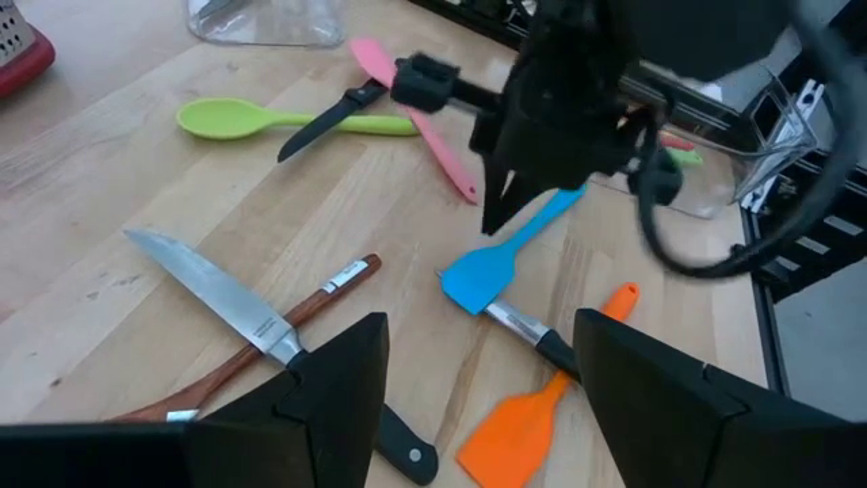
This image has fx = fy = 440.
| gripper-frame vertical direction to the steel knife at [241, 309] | down |
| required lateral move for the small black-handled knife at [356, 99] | left |
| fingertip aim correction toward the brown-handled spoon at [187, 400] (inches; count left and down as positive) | (+5.4, +3.7) |
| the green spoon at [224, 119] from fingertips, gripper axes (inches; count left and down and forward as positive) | (+6.9, -1.3, +10.0) |
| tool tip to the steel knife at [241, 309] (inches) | 7.1 |
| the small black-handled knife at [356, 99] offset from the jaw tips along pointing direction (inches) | 12.2 |
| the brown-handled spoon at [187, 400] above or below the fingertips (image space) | below |
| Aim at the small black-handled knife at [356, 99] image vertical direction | up |
